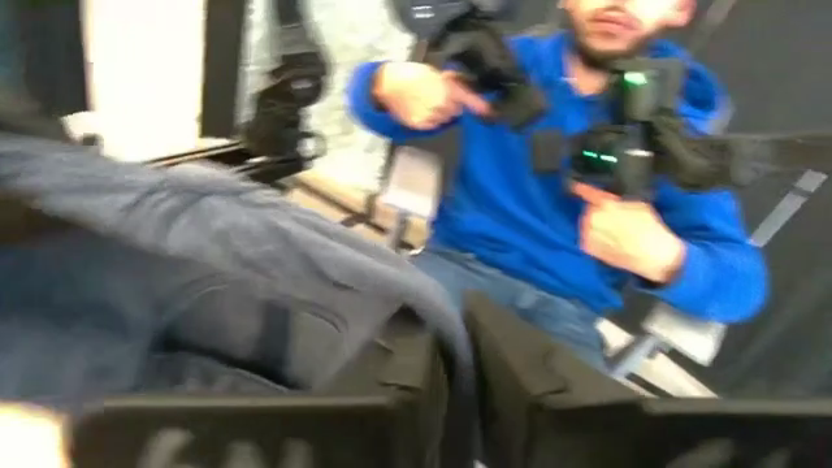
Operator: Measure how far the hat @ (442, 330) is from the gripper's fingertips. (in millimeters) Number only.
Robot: 24
